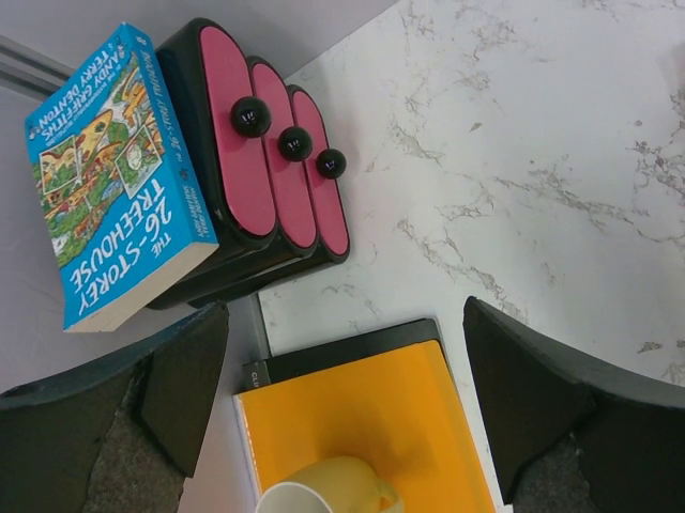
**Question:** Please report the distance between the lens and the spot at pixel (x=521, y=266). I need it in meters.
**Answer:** 0.354

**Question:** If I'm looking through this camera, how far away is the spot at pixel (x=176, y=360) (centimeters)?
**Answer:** 10.5

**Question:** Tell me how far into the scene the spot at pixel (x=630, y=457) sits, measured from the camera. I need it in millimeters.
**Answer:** 62

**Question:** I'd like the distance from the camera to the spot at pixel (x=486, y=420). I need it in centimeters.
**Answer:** 12.5

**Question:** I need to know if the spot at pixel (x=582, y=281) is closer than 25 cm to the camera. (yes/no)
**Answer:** No

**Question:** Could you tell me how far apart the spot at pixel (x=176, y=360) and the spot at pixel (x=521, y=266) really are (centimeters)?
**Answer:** 31.4

